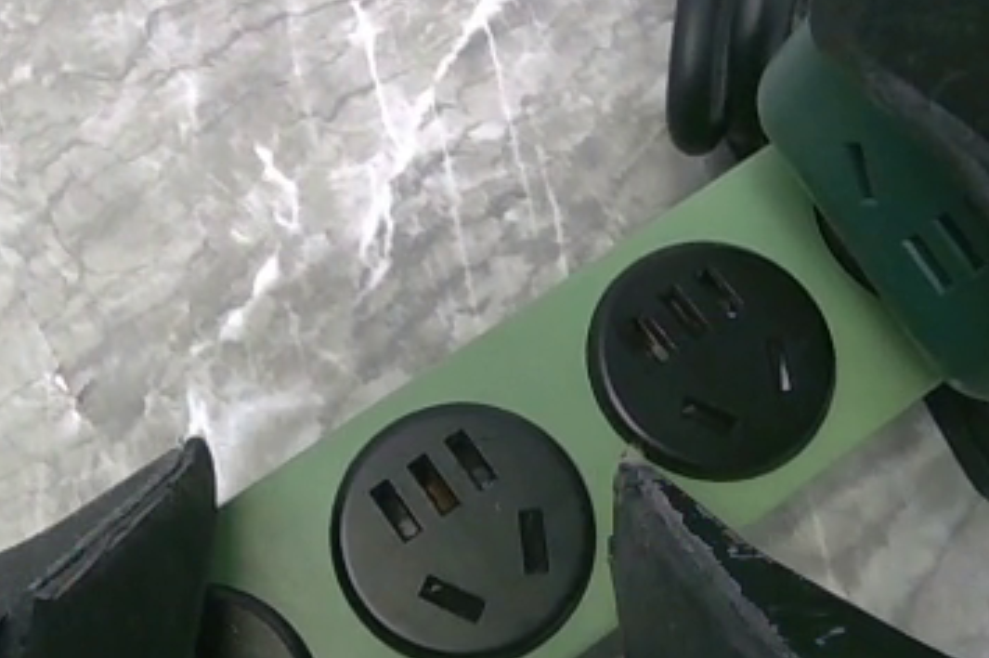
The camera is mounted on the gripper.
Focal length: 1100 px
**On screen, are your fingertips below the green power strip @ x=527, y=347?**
Yes.

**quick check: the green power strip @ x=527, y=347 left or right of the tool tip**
Right.

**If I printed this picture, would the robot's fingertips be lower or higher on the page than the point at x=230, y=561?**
Higher.

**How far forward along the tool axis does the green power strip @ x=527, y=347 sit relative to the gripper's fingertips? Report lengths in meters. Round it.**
0.02 m.

